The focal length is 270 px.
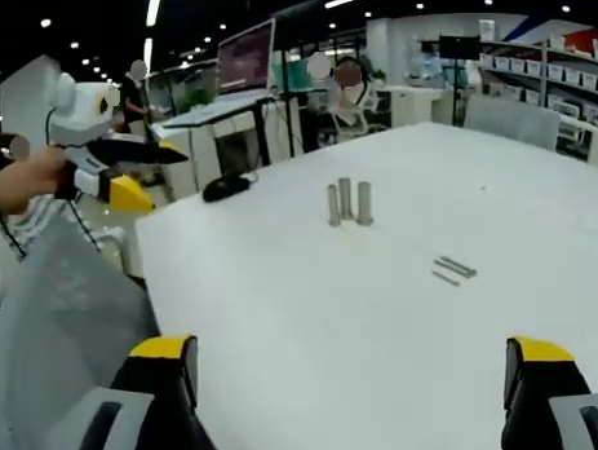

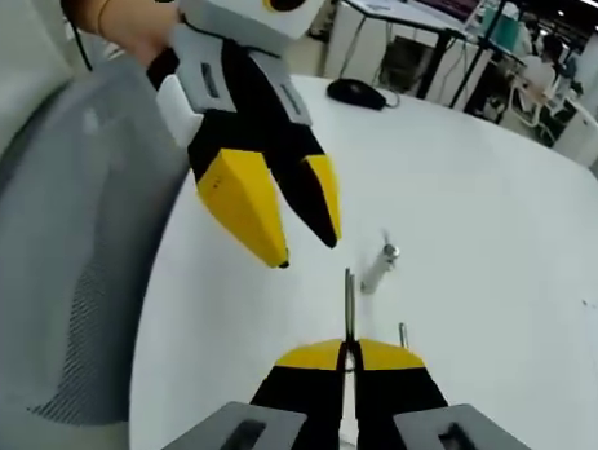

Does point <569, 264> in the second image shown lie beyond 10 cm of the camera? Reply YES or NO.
YES.
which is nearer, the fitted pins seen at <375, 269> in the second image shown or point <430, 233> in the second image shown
It looks like the fitted pins seen at <375, 269> in the second image shown is nearer.
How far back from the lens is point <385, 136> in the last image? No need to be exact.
Around 40 cm.
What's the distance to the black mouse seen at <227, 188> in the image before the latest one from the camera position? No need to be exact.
57 cm from the camera.
